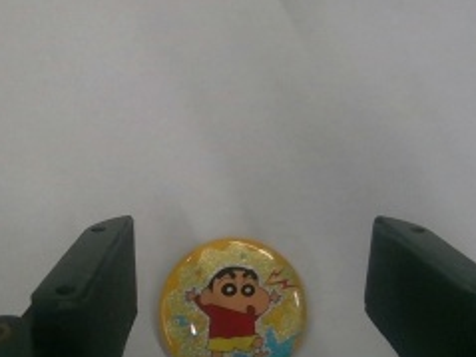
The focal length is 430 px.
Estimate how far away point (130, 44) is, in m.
0.143
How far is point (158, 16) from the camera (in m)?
0.145
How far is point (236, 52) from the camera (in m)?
0.145
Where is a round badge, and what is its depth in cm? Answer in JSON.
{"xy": [232, 300], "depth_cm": 12.7}
